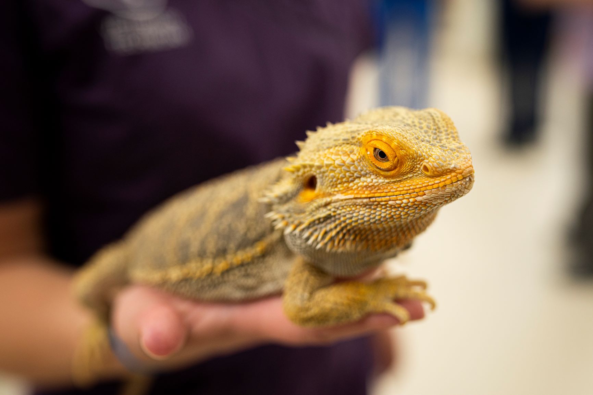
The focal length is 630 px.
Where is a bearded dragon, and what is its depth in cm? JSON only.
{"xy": [300, 222], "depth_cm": 20.1}
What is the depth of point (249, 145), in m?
0.280
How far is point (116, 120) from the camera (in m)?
0.260
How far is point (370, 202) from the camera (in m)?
0.185
